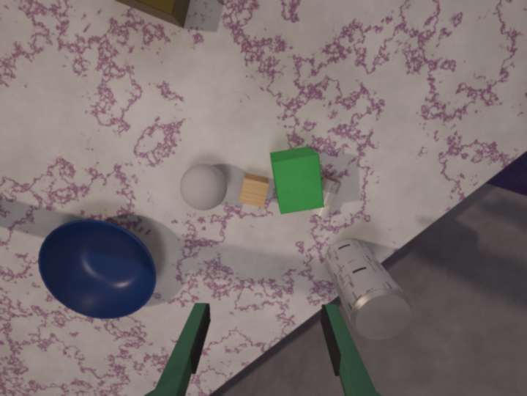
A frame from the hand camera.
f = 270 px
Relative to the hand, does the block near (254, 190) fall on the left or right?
left
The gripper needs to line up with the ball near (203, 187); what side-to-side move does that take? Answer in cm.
left: 7.0cm
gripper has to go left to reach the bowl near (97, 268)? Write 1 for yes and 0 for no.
1
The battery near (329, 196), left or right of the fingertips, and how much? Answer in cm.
right: 7.9cm
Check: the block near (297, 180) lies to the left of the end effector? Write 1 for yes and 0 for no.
0
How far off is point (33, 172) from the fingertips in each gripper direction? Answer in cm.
left: 30.1cm, up: 2.1cm, forward: 23.6cm
